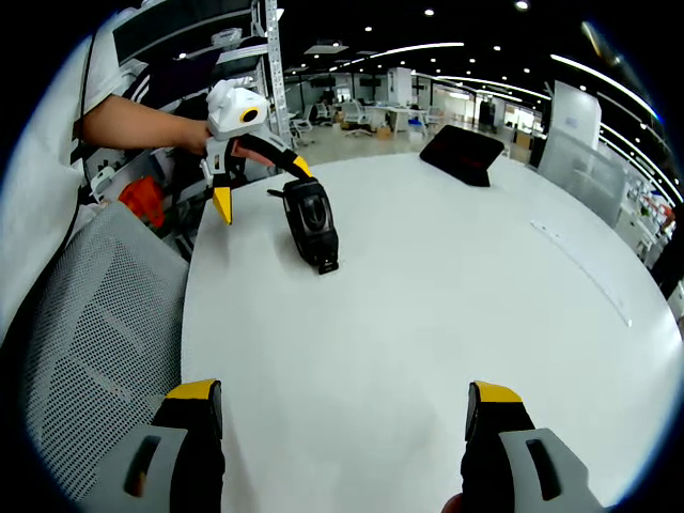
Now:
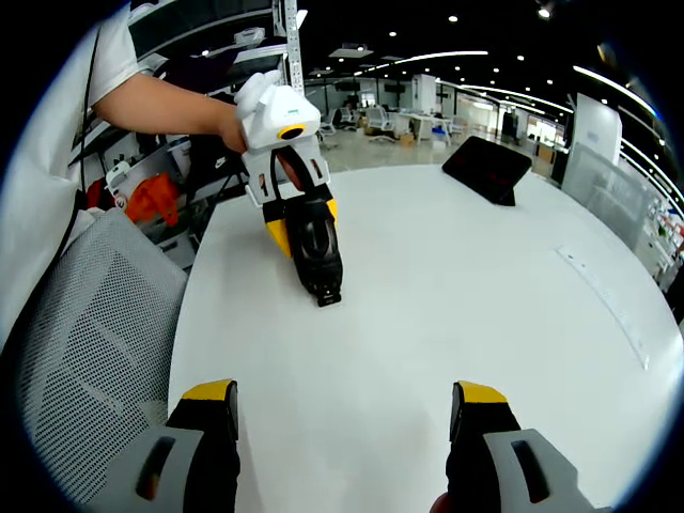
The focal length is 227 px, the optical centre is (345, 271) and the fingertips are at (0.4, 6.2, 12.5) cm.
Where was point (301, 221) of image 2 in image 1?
[301, 199]
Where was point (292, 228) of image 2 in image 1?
[292, 205]
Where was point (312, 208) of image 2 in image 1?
[308, 189]
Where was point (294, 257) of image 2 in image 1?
[293, 232]
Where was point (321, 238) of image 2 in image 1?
[319, 213]
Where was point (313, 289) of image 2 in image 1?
[313, 259]
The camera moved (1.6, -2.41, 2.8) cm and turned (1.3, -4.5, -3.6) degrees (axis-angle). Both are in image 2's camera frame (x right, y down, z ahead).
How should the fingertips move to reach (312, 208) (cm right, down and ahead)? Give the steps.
Same point in image 1: (308, 189)
Lens distortion: small
Corrected for the turn = (308, 189) rotated by (-1.3, 4.5, 3.6) degrees = (331, 194)
Parallax in x = 331 - 312 = 19 px
Pixels from centre = 331 - 345 = -14 px
Depth = (focal length × move right - pixels from centre × move ahead) / parallax = (227 × 1.6 - (-14) × 2.8) / 19 = (363.2 - (-39.2)) / 19 = 402.4 / 19 = 21.2 cm
Right of the camera ≈ -3.2 cm
Down from the camera ≈ -6.1 cm
From the fingertips = (right, down, depth) - fingertips = (-3.2, -6.1, 21.2) - (0.4, 6.2, 12.5) = (-3.6, -12.3, 8.7) cm
Would closing now pinch that exact spot? no
